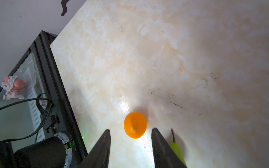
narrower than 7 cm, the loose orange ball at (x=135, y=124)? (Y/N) Y
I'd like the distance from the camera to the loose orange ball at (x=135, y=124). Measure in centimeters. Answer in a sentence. The loose orange ball at (x=135, y=124) appears at a camera distance of 12.7 cm.
